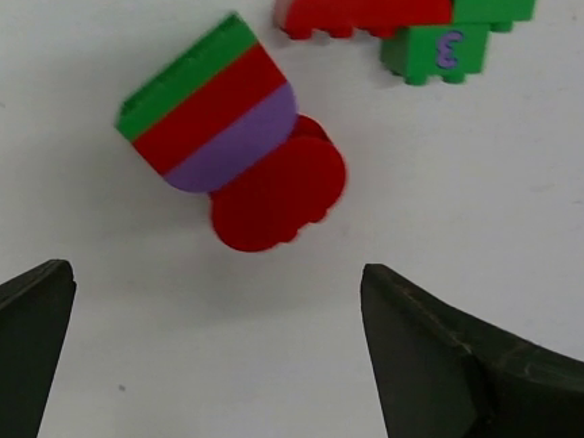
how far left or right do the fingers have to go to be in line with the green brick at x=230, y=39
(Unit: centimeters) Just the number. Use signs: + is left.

-0.4

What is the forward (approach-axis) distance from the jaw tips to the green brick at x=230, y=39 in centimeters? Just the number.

9.2

